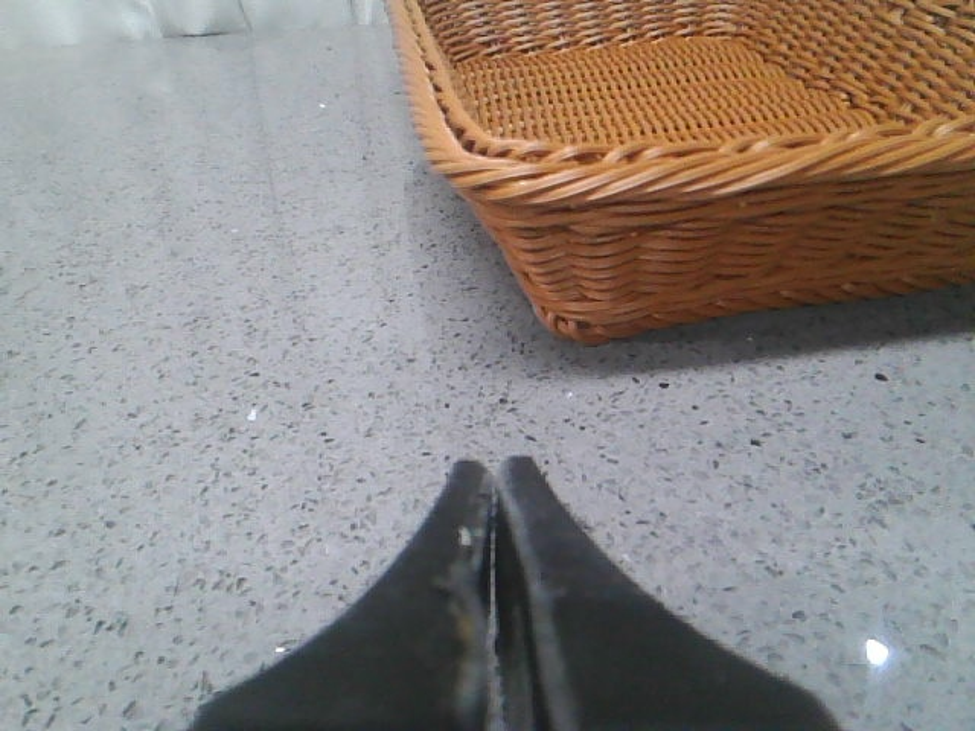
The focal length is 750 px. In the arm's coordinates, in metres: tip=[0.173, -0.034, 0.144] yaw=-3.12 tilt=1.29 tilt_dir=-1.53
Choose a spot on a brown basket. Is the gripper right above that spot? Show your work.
Brown basket: at (668, 160)
Spot straight below the gripper: (487, 684)
Offset right in the picture ≈ 0.040 m
Offset up in the picture ≈ 0.083 m
Picture right, in the arm's axes = (cos(yaw), sin(yaw)) = (cos(-3.12), sin(-3.12)) = (-1.000, -0.022)
Picture up, in the arm's axes = (-sin(yaw), cos(yaw)) = (0.022, -1.000)
Move = offset right × picture right + offset up × picture up = 0.040 × (-1.000, -0.022) + 0.083 × (0.022, -1.000) = (-0.038, -0.084) m
Goal = tip + move = (0.173, -0.034) + (-0.038, -0.084) = (0.135, -0.118) m
Distance to move = √((-0.038)² + (-0.084)²) = 0.092 m
Lined up (within 0.02 m)? 0.092 ≥ 0.02, so no
